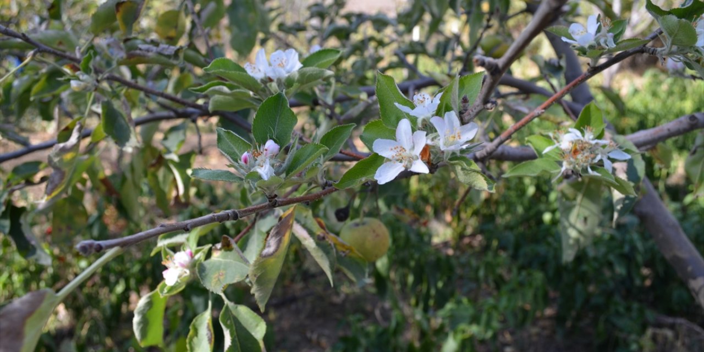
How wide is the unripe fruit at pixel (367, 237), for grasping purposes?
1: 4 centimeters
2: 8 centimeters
1
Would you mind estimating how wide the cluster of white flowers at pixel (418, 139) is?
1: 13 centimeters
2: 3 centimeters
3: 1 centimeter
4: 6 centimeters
4
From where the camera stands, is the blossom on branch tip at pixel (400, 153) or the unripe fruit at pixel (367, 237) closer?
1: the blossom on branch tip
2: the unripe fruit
1
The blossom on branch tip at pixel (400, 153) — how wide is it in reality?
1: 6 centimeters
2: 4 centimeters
2
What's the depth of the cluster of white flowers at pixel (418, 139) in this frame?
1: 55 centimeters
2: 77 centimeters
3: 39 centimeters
1
